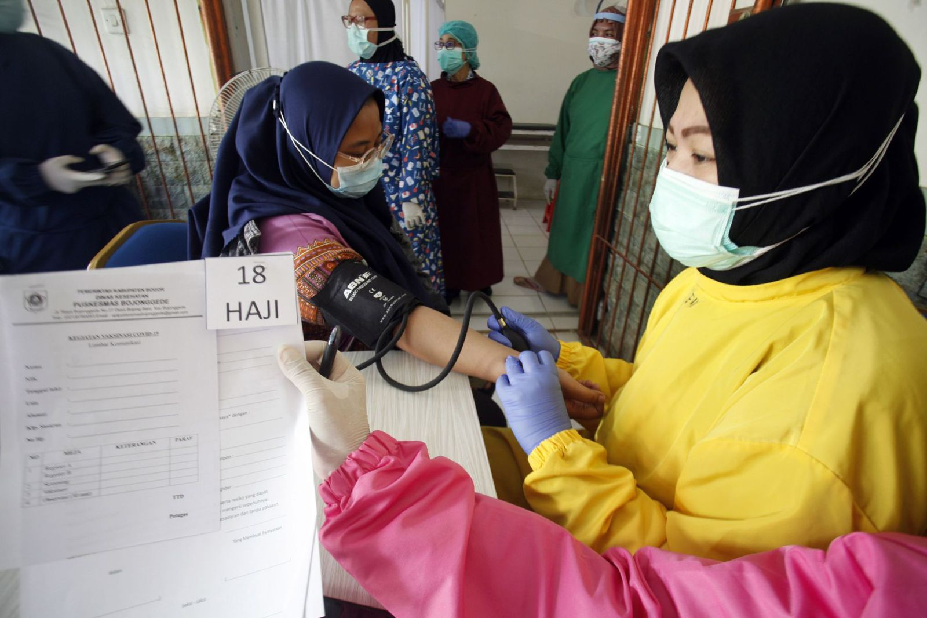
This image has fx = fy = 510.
How wide does the blood pressure cuff at pixel 361,301 measure, in mm? A rough figure will do.
=> approximately 124 millimeters
For the log: distance between the blood pressure cuff at pixel 361,301 and the yellow sleeve with elastic cuff at pixel 703,502, in mm? A rough figure will do.
=> approximately 446 millimeters
Can you tell how far the white latex glove at pixel 328,404 is from the camera, in mm? A rough figure will do.
=> approximately 428 millimeters
